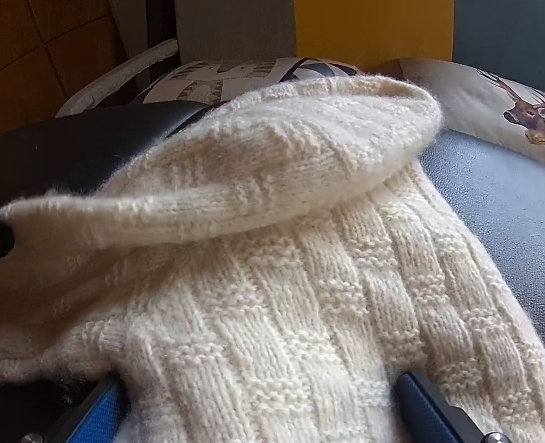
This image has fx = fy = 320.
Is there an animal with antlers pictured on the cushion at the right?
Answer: Yes, the cushion at the right shows an animal with antlers.
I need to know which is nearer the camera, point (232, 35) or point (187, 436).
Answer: Point (187, 436).
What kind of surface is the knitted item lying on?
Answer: A dark, leather-like seat
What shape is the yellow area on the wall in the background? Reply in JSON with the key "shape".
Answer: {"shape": "rectangle"}
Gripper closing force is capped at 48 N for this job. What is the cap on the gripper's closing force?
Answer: 48 N
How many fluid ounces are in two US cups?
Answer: Two US cups hold 16 US fluid ounces.
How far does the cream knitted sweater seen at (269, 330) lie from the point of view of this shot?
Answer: 9.4 centimeters.
